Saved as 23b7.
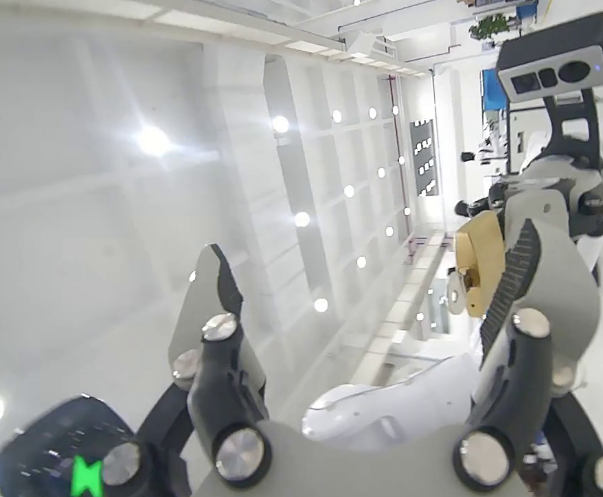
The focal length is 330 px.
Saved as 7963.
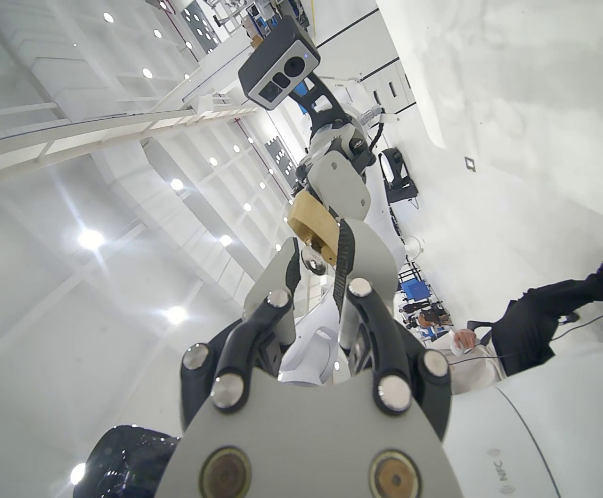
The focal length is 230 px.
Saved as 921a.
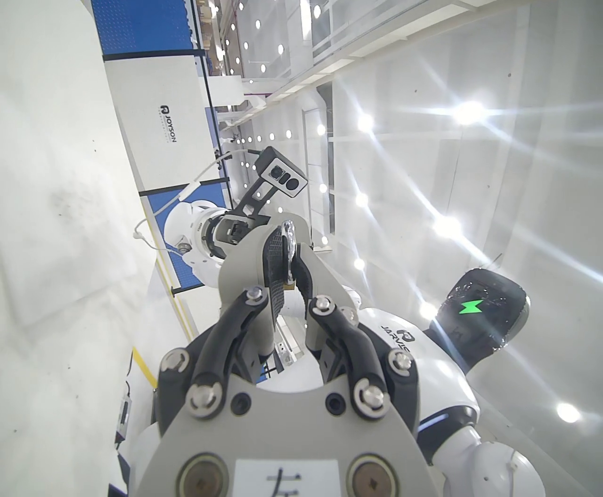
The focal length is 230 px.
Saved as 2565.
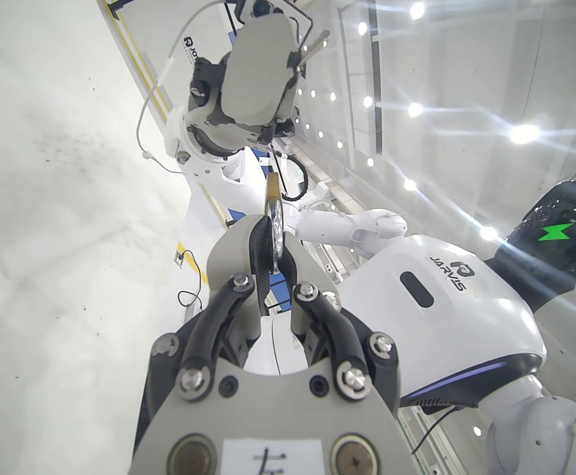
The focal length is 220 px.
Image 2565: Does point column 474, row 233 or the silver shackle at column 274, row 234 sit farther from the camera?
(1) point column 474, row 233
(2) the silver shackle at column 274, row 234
1

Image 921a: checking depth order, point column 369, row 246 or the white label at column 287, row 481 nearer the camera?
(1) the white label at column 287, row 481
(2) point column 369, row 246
1

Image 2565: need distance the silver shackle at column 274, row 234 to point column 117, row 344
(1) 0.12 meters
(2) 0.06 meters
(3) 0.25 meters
3

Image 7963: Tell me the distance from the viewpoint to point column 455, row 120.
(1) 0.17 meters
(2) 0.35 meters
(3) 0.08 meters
2

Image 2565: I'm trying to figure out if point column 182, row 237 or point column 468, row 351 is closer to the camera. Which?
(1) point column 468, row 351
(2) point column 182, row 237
1

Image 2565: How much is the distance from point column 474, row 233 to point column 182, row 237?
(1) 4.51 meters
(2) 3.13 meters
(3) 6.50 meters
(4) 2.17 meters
1

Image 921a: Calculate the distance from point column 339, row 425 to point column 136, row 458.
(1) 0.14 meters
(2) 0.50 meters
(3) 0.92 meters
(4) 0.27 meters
2

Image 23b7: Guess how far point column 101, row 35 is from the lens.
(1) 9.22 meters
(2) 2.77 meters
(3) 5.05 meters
2

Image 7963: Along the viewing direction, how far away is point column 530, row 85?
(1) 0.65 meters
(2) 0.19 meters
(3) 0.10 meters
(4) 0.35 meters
2

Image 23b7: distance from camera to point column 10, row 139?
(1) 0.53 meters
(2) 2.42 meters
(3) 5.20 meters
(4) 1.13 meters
2

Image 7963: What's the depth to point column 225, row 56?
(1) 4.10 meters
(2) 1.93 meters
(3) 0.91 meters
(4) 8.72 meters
1

